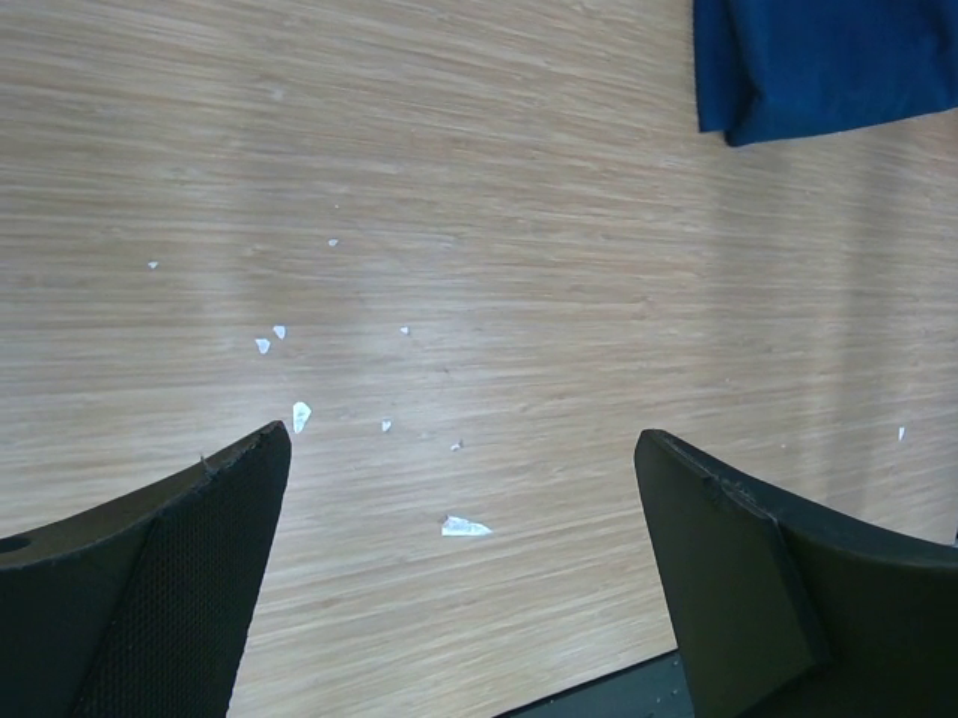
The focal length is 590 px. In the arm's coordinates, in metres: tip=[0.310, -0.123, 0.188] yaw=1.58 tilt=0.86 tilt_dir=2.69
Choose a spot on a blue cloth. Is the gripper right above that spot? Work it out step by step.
Blue cloth: at (786, 68)
Spot straight below the gripper: (314, 359)
Error right in the picture ≈ 0.326 m
Error up in the picture ≈ 0.192 m
Picture right, in the arm's axes = (cos(yaw), sin(yaw)) = (cos(1.58), sin(1.58)) = (-0.009, 1.000)
Picture up, in the arm's axes = (-sin(yaw), cos(yaw)) = (-1.000, -0.009)
Move = error right × picture right + error up × picture up = 0.326 × (-0.009, 1.000) + 0.192 × (-1.000, -0.009) = (-0.195, 0.324) m
Target = tip + move = (0.310, -0.123) + (-0.195, 0.324) = (0.115, 0.201) m
Length of the move = √((-0.195)² + 0.324²) = 0.378 m
Lined up (within 0.02 m)? 0.378 ≥ 0.02, so no
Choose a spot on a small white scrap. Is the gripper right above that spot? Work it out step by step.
Small white scrap: at (454, 527)
Spot straight below the gripper: (314, 359)
Error right in the picture ≈ 0.082 m
Error up in the picture ≈ -0.107 m
Picture right, in the arm's axes = (cos(yaw), sin(yaw)) = (cos(1.58), sin(1.58)) = (-0.009, 1.000)
Picture up, in the arm's axes = (-sin(yaw), cos(yaw)) = (-1.000, -0.009)
Move = error right × picture right + error up × picture up = 0.082 × (-0.009, 1.000) + (-0.107) × (-1.000, -0.009) = (0.106, 0.083) m
Target = tip + move = (0.310, -0.123) + (0.106, 0.083) = (0.416, -0.040) m
Length of the move = √(0.106² + 0.083²) = 0.135 m
Lined up (within 0.02 m)? 0.135 ≥ 0.02, so no
